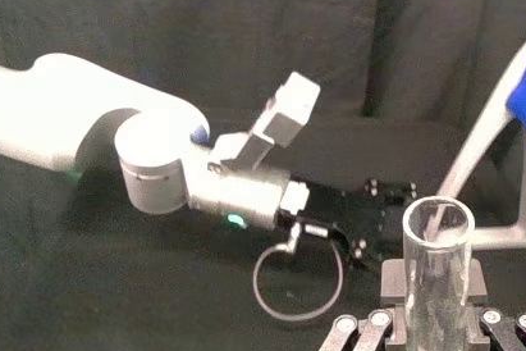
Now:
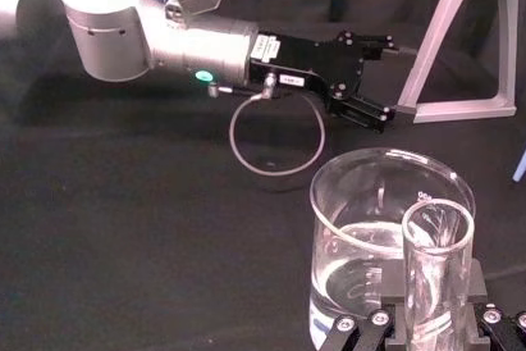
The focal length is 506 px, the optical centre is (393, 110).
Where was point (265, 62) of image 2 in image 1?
[293, 213]
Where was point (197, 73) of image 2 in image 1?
[230, 216]
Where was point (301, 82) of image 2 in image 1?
[325, 233]
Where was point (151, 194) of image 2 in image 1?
[175, 322]
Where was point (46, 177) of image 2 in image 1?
[83, 295]
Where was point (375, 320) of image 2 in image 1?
on the gripper
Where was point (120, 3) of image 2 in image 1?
[168, 154]
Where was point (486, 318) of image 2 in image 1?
on the gripper
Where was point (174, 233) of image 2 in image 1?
out of view
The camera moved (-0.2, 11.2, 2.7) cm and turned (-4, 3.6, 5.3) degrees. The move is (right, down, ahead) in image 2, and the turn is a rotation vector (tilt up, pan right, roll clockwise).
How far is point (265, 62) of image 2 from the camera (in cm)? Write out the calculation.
Match in image 1: (293, 213)
Lens distortion: small
Corrected for the turn = (293, 213) rotated by (4, -3.6, -5.3) degrees = (269, 188)
Disparity in y = 188 - 62 = 126 px
Pixels from centre = 188 - 110 = 78 px
Depth = (focal length × move down - pixels from centre × move ahead) / disparity = (506 × 11.2 - 78 × 2.7) / 126 = (5667.2 - 210.6) / 126 = 5456.6 / 126 = 43.3 cm
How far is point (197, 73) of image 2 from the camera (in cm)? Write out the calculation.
Match in image 1: (230, 216)
Lens distortion: small
Corrected for the turn = (230, 216) rotated by (4, -3.6, -5.3) degrees = (206, 198)
Disparity in y = 198 - 73 = 125 px
Pixels from centre = 198 - 110 = 88 px
Depth = (focal length × move down - pixels from centre × move ahead) / disparity = (506 × 11.2 - 88 × 2.7) / 125 = (5667.2 - 237.6) / 125 = 5429.6 / 125 = 43.4 cm
